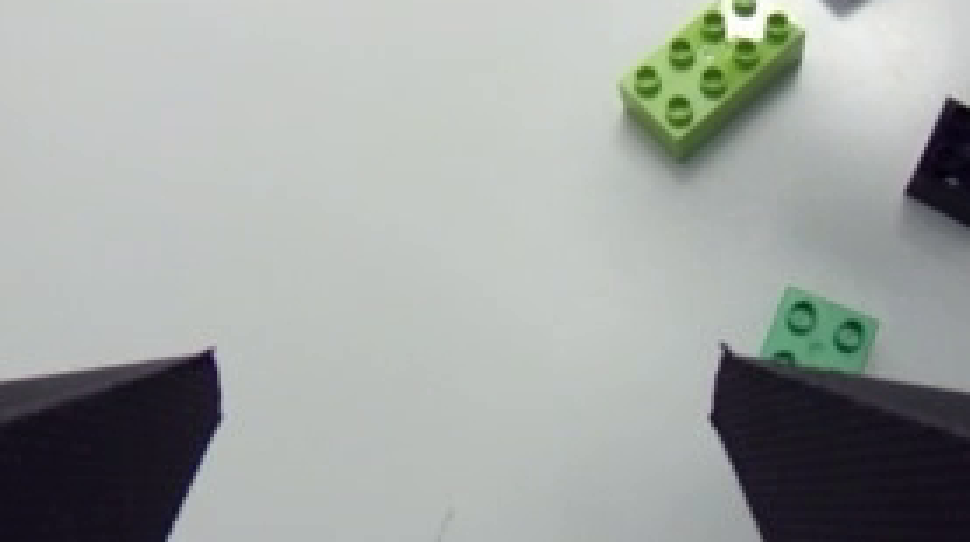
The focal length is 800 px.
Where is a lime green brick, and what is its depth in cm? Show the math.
Position in the image: (719, 64)
Endpoints: (680, 28), (745, 107)
Size in pixels = √((745 − 680)² + (107 − 28)²) = 102 px
Physical size ≈ 3.4 cm
Depth = focal length × physical size ÷ size in pixels = 800 × 3.4 ÷ 102 = 26.7 cm
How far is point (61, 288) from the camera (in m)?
0.33
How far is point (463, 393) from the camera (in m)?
0.26
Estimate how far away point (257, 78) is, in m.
0.34
